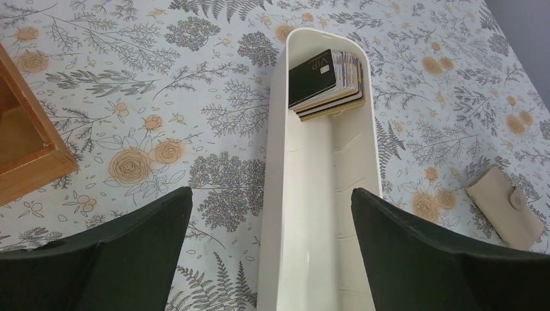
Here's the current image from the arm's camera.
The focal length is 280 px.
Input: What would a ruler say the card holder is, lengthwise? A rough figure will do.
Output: ~12 centimeters
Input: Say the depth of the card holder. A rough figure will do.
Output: ~39 centimeters
